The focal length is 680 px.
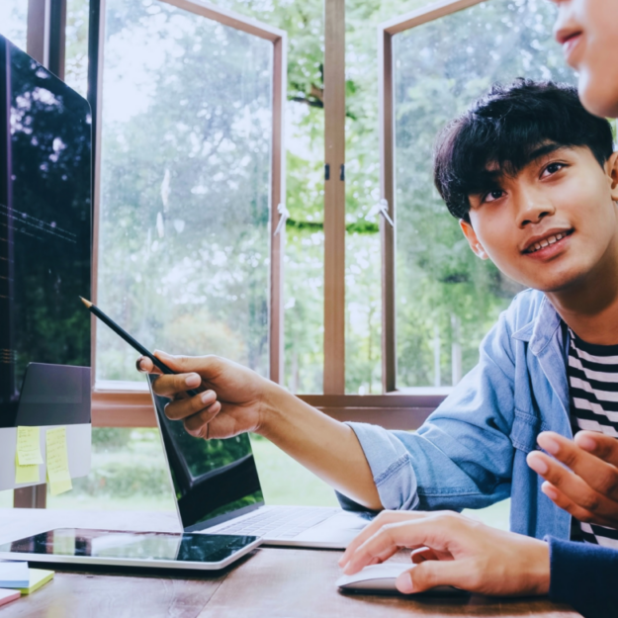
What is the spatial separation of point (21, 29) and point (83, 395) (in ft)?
5.55

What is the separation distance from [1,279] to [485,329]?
63.4 inches

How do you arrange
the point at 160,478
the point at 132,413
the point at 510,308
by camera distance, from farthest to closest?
the point at 160,478, the point at 132,413, the point at 510,308

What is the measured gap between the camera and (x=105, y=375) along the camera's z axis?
6.86 ft

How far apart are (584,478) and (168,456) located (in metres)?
0.53

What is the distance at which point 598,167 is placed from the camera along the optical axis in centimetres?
125

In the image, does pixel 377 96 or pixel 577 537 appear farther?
pixel 377 96

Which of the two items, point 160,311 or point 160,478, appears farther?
point 160,478

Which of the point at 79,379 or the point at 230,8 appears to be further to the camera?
the point at 230,8

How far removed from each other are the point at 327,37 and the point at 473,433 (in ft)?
4.63

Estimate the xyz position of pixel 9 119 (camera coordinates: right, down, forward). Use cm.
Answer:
(-39, -24, 86)

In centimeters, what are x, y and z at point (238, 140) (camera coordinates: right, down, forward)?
(-23, -54, 218)

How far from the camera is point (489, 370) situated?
1.36 m

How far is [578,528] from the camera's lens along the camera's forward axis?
4.03 feet

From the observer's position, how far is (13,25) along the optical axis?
7.24ft

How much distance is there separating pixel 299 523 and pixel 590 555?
0.51 meters

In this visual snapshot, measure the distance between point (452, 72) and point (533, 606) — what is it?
1.82 metres

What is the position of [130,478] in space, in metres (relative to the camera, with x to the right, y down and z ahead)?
(-0.67, 0.63, 2.49)

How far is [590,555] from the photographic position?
70 centimetres

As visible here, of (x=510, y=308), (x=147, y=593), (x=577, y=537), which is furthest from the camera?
(x=510, y=308)

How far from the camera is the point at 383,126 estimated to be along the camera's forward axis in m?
2.17

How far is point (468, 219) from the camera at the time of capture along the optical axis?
1.39m

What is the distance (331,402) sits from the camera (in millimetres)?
2029
